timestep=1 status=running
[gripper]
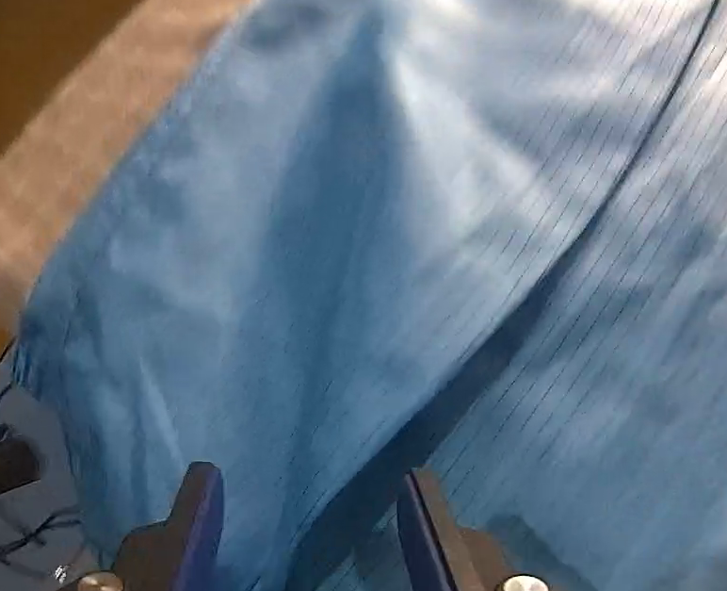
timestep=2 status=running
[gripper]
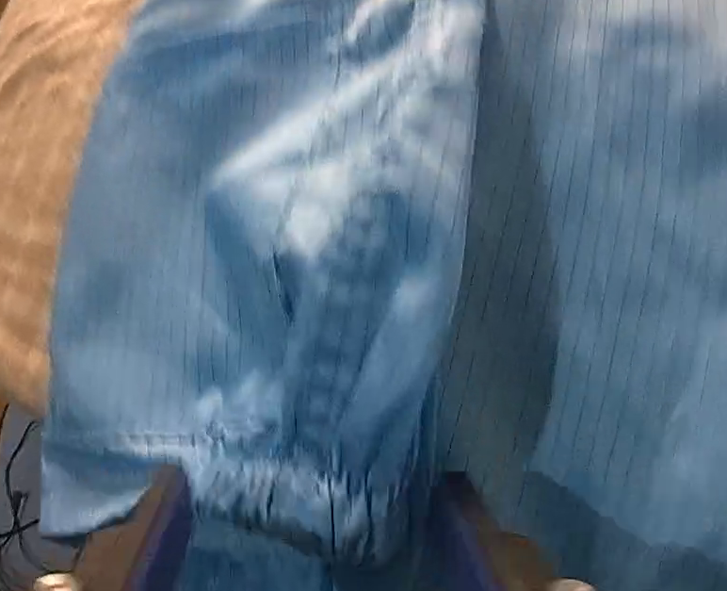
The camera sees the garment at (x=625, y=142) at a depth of 13.8 cm.
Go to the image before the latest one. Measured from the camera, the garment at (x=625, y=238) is 16.7 cm away.
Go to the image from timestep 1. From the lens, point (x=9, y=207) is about 30.5 cm away.
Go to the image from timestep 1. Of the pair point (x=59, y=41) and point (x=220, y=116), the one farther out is point (x=59, y=41).
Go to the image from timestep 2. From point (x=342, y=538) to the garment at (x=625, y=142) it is 12.0 cm.
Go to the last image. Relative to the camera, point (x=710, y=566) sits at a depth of 10.5 cm.
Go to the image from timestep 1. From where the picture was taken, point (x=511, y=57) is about 22.6 cm away.
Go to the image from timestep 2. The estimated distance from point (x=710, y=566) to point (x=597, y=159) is 10.4 cm.
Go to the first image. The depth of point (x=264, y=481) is 17.8 cm.
